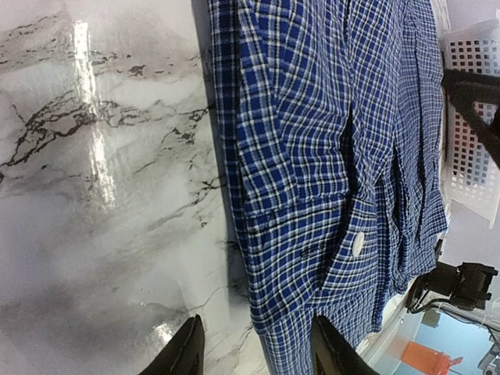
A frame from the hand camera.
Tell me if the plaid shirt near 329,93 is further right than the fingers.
yep
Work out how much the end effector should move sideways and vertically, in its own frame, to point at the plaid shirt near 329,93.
It's 3.1 centimeters right and 8.2 centimeters up in the gripper's frame.
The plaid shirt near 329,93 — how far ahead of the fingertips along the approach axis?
Around 5.1 centimeters to go.
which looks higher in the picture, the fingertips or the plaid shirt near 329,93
In the picture, the plaid shirt near 329,93 appears higher than the fingertips.
